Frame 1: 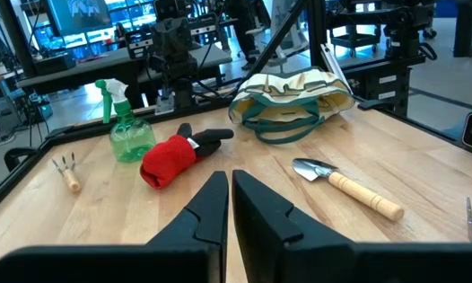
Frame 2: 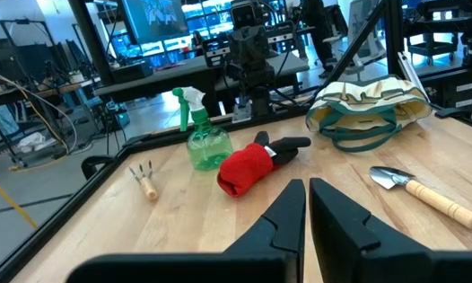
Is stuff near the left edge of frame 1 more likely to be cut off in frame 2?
no
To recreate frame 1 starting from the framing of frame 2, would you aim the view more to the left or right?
right
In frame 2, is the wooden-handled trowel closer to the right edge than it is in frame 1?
yes
